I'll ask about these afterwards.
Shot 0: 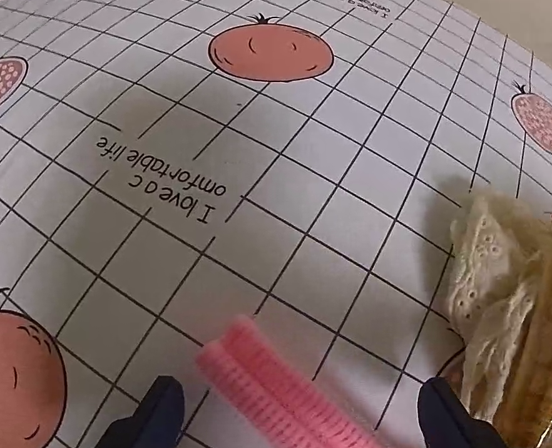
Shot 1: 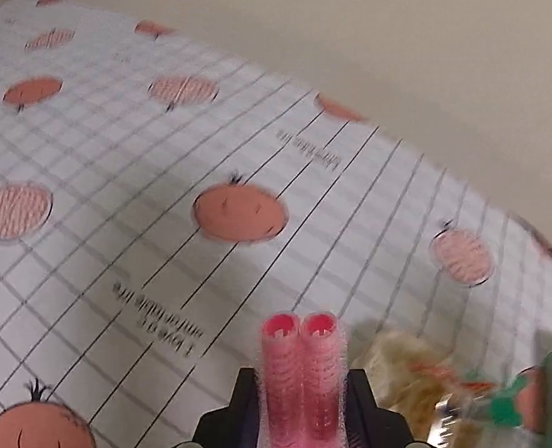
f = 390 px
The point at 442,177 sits thirty-eight centimetres from the camera.
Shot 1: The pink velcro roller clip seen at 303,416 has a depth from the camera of ten centimetres.
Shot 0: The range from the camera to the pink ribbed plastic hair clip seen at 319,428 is ten centimetres.
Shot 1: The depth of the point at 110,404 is eighteen centimetres.
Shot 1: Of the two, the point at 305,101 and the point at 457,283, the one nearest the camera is the point at 457,283.
